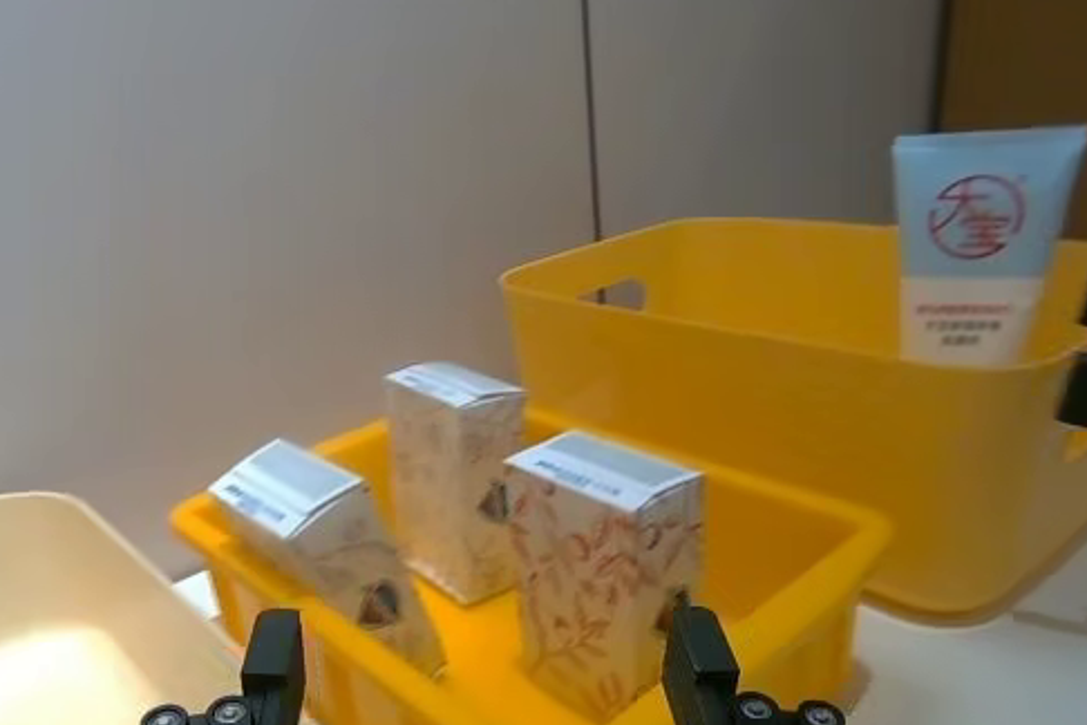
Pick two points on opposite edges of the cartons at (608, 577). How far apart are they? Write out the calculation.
Actual span ≈ 6.7 cm
Opposite edges: (517, 577), (698, 577)
Apparent span = 698 - 517 = 181 px
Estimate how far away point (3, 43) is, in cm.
36.0
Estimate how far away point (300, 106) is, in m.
0.448
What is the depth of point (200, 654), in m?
0.300
